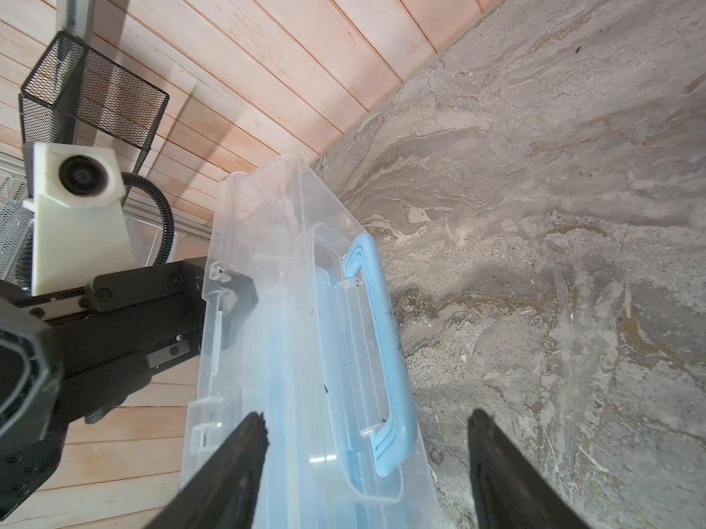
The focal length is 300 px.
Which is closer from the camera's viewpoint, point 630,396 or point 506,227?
point 630,396

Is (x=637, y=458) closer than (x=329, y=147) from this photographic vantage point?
Yes

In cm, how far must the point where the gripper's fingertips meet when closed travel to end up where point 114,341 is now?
16.8

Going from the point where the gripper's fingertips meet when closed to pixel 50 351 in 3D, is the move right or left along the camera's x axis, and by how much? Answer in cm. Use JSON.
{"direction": "left", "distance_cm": 10.7}

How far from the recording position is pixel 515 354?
239mm

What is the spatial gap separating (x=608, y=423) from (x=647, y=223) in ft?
0.423

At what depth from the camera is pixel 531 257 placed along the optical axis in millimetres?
248

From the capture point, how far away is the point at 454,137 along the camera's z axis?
343 mm

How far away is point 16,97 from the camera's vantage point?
21.41 inches

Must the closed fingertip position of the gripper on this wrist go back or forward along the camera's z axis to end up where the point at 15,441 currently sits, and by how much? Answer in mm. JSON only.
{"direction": "forward", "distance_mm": 33}

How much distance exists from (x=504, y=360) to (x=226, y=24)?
0.539 meters

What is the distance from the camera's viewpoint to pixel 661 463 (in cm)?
16.9

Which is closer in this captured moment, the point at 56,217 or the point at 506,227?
the point at 56,217

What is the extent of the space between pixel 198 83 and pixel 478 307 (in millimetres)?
558

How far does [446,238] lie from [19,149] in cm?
88.9

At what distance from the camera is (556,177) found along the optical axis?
0.249 meters

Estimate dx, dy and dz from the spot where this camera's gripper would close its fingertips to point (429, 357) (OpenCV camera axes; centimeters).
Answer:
(7.5, 3.9, 20.1)

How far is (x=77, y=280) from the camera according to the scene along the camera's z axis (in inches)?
7.32

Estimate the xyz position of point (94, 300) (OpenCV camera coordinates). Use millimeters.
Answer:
(-148, 19, 174)

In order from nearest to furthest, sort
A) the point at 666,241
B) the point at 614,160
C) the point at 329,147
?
the point at 666,241 → the point at 614,160 → the point at 329,147

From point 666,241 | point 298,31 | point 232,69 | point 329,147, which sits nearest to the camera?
point 666,241

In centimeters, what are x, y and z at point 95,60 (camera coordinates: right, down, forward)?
(-36.5, -27.3, 42.4)

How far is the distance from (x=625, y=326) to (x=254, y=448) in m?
0.237

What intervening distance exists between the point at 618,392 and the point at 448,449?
0.447ft

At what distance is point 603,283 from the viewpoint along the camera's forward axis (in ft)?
0.683

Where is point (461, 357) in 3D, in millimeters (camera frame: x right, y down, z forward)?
(100, 81, 271)

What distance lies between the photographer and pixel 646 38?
0.740 feet
